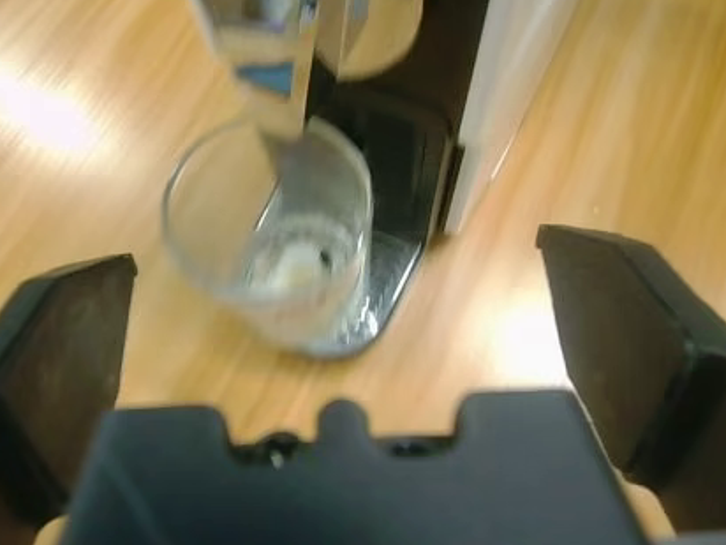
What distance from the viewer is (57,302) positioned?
87 millimetres

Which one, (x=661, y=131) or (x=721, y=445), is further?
(x=661, y=131)

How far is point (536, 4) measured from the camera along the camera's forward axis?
16.1 cm

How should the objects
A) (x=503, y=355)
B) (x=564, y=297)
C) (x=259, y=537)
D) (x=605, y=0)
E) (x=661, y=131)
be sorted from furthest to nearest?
(x=605, y=0) > (x=661, y=131) > (x=503, y=355) > (x=564, y=297) > (x=259, y=537)

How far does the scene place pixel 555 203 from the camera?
29.0 cm

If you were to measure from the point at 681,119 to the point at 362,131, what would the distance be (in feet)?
0.707

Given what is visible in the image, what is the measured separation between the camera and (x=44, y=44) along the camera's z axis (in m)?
0.344

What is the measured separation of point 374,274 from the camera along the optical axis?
9.96 inches

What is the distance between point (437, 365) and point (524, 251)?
0.077 m

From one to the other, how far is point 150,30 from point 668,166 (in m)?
0.327

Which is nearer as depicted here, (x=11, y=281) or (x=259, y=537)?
(x=259, y=537)

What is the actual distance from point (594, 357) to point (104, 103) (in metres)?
0.329

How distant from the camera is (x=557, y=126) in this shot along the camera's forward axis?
1.009 ft

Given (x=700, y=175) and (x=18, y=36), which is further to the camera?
(x=18, y=36)

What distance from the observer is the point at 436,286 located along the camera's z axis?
0.275 meters

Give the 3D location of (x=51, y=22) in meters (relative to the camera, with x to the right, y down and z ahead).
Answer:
(-0.211, -0.170, 0.351)

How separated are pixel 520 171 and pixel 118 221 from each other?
22.9cm

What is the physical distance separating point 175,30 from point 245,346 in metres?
0.221

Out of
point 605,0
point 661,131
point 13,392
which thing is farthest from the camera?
point 605,0

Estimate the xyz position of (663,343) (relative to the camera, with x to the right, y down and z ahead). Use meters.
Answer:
(0.045, 0.011, 0.080)

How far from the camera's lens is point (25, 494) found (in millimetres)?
77

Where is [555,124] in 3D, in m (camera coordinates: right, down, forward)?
(0.110, -0.084, 0.308)

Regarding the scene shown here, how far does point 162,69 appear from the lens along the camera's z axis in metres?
0.333
